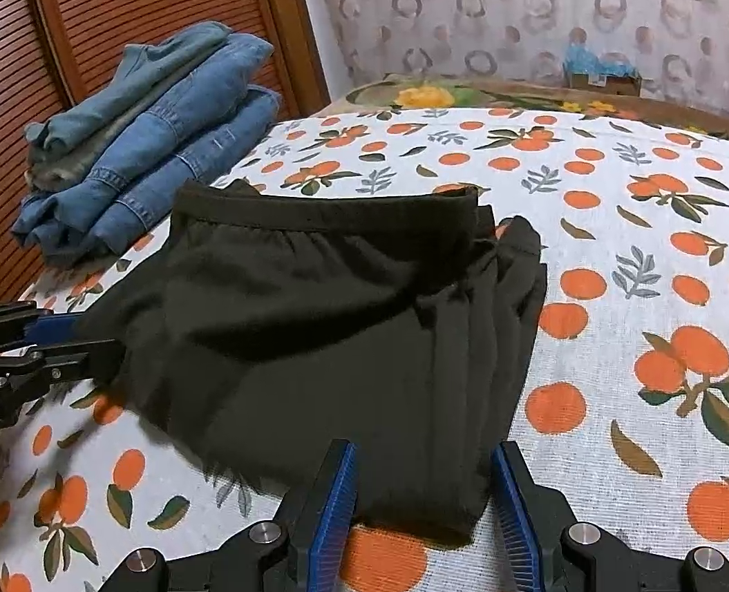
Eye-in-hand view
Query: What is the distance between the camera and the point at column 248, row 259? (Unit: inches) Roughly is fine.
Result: 7
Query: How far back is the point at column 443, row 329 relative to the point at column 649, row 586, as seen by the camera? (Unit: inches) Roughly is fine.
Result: 4
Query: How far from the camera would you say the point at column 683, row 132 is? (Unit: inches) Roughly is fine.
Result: 11
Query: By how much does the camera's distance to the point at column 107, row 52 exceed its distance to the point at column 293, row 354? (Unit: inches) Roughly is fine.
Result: 22
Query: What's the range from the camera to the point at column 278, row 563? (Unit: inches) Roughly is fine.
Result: 3
